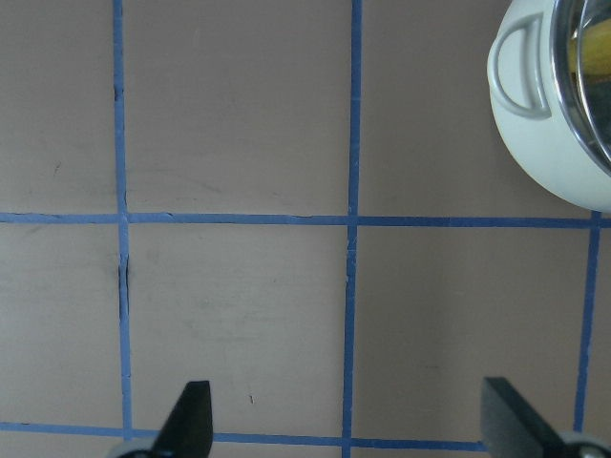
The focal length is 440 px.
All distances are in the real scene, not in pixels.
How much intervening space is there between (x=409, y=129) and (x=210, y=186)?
0.683 feet

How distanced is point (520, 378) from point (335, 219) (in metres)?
0.252

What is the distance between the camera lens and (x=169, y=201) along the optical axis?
0.457 metres

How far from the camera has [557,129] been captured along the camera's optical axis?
32.1 centimetres

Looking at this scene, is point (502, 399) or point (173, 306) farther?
point (173, 306)

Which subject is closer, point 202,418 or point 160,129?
point 202,418

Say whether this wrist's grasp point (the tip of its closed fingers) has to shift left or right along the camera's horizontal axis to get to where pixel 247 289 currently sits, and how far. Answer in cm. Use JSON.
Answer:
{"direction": "left", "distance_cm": 7.7}

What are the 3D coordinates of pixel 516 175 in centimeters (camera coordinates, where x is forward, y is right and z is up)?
(43.5, 20.4, 5.2)

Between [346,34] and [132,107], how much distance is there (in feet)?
0.744

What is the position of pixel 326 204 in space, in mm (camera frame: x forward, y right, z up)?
(448, 17, 24)

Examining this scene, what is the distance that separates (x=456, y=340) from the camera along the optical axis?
454 mm

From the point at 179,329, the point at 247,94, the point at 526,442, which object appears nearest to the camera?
the point at 526,442

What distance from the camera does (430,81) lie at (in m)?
0.431

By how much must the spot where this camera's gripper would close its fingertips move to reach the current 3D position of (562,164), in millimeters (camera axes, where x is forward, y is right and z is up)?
(183, 185, 108)

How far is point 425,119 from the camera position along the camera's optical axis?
435 millimetres

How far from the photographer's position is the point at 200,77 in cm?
44.3

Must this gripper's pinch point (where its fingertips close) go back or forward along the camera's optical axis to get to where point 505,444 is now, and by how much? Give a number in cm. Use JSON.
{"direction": "back", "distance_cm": 3.4}

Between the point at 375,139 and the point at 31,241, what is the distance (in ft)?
1.238

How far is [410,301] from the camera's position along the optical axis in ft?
1.486

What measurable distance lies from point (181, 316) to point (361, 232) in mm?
209

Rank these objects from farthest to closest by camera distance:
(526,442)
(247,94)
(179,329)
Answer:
1. (179,329)
2. (247,94)
3. (526,442)

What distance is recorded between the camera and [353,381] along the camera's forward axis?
46.5 centimetres

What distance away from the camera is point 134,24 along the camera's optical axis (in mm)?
442

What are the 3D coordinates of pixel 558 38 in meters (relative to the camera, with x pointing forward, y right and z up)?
(0.301, 0.170, 0.130)

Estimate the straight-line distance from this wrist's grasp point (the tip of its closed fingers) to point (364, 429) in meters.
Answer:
0.349

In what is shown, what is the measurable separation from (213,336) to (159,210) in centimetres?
14.4

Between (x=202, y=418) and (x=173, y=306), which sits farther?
(x=173, y=306)
